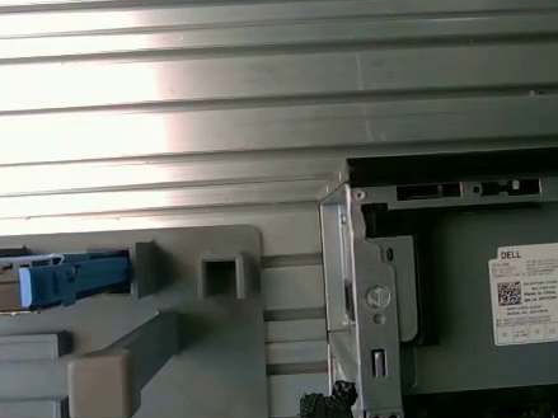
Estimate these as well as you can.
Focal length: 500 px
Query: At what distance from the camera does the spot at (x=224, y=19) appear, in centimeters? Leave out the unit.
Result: 38
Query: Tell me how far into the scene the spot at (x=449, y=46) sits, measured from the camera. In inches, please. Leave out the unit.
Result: 15
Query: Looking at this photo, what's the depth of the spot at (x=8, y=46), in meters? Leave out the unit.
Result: 0.38
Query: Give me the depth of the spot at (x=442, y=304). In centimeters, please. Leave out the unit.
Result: 21
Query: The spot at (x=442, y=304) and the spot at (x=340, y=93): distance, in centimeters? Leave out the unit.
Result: 21
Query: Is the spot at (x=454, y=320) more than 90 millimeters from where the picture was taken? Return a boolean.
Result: True
